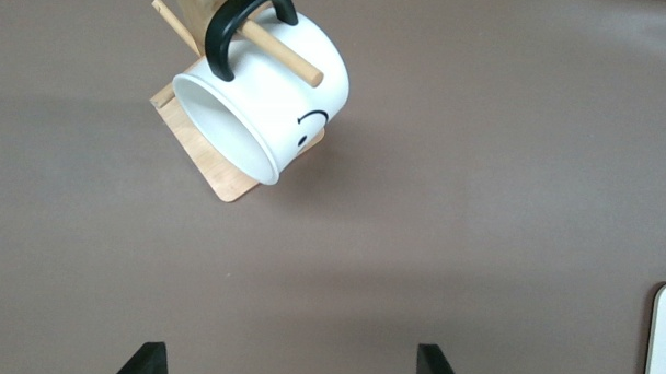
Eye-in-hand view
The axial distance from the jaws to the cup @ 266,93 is 10.3 cm.
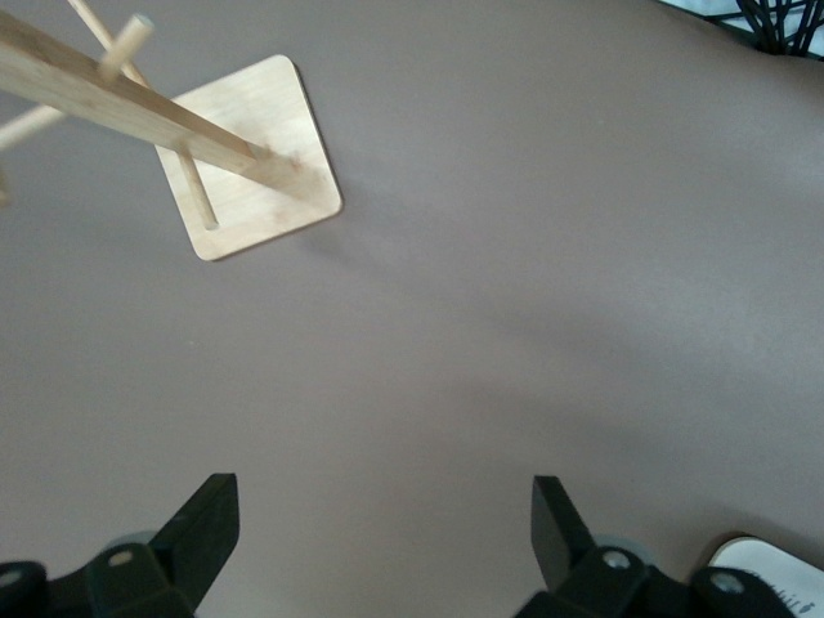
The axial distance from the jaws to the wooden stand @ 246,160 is 32.7 cm.
